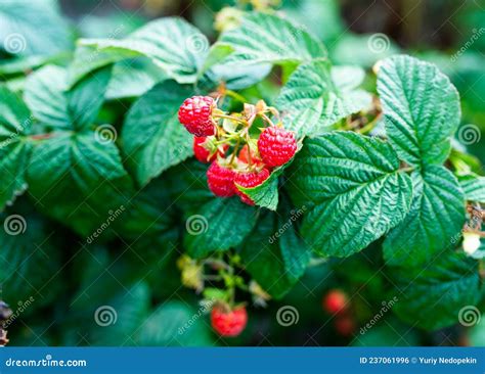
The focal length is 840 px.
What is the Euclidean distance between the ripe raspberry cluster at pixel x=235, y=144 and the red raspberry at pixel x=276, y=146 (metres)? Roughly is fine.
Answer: 0.04 m
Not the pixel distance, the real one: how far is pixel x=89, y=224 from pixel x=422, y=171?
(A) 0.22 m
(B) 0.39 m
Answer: (A)
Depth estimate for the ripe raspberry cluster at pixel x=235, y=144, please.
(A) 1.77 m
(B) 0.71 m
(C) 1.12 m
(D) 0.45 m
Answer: (D)
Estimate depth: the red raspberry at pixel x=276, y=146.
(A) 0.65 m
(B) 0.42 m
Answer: (B)
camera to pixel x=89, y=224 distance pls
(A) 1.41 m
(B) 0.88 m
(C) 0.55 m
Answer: (C)
